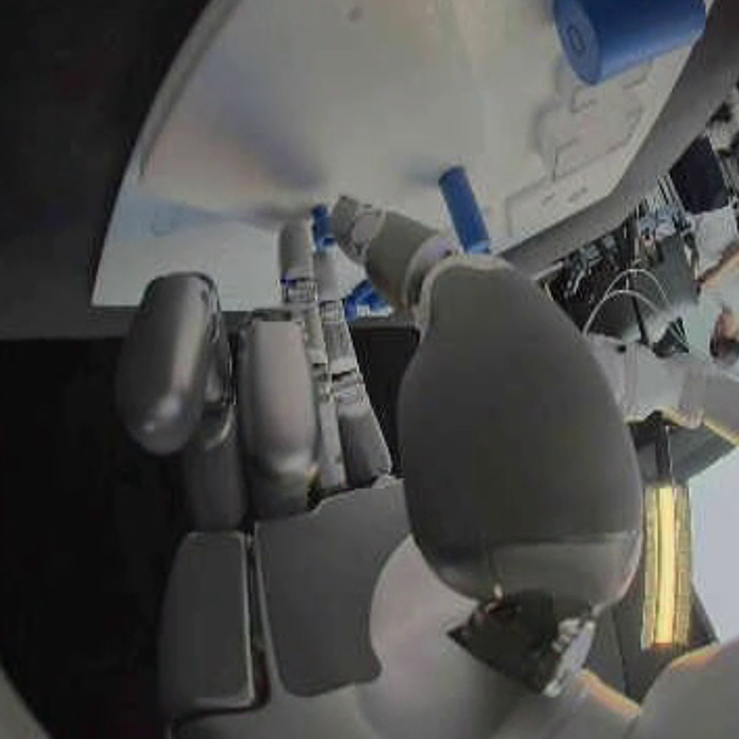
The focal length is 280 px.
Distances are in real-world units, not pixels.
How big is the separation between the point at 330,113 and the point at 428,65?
3.9 centimetres

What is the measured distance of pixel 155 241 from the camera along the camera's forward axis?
4.66 inches

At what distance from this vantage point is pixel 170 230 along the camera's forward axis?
4.60 inches

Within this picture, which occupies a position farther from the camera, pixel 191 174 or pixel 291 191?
pixel 291 191

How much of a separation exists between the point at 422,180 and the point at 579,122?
0.325ft

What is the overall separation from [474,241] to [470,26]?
7.7 centimetres

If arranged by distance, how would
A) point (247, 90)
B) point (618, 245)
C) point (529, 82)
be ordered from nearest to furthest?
point (247, 90)
point (529, 82)
point (618, 245)

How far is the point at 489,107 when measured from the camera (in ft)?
0.33

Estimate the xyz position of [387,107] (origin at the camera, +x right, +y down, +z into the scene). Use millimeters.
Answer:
(5, -79, 87)

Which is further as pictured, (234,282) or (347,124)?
(234,282)

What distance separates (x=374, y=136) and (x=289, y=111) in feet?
0.13

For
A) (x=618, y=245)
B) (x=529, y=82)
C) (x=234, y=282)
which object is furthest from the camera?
(x=618, y=245)

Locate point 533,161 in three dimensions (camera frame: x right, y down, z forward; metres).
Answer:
(0.113, -0.113, 0.150)

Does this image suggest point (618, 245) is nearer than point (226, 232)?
No

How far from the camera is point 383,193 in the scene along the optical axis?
13.6 centimetres

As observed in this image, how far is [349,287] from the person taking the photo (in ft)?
0.87

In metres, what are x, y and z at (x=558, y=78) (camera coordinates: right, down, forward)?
(0.092, -0.113, 0.086)

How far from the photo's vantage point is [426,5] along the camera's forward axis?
0.05 metres

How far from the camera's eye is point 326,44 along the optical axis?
0.191 feet

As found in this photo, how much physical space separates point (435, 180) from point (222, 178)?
11.2 cm

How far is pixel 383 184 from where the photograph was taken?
13.0 centimetres

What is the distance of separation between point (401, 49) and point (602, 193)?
0.34m

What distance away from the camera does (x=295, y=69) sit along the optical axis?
2.46 inches
